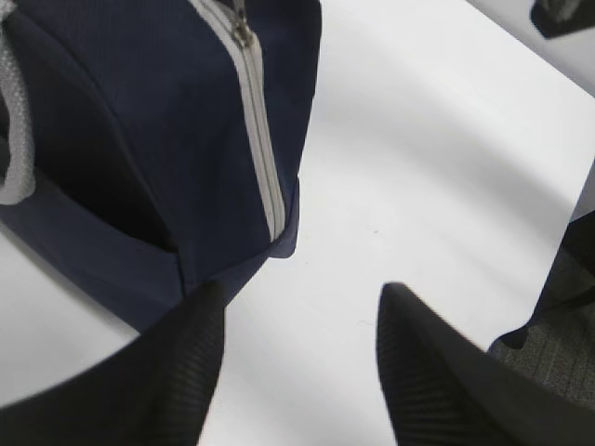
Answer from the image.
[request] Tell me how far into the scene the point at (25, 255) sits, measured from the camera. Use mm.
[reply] Approximately 345 mm.
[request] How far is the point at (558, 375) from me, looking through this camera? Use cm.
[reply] The camera is 128.2 cm from the point at (558, 375).
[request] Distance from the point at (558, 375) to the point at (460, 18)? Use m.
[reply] Somewhere around 1.096 m.
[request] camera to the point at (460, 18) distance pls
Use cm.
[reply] Estimated at 63.1 cm.
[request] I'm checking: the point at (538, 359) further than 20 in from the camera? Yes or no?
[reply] yes
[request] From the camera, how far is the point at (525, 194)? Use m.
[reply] 0.512 m.
